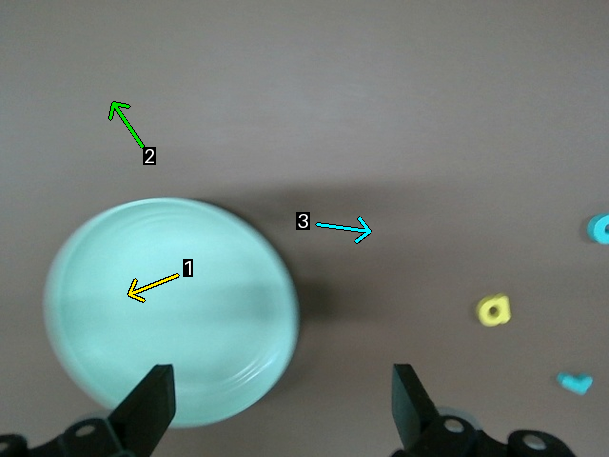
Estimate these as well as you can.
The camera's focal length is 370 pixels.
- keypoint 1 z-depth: 317 mm
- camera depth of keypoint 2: 293 mm
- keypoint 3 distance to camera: 315 mm
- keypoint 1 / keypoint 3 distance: 213 mm
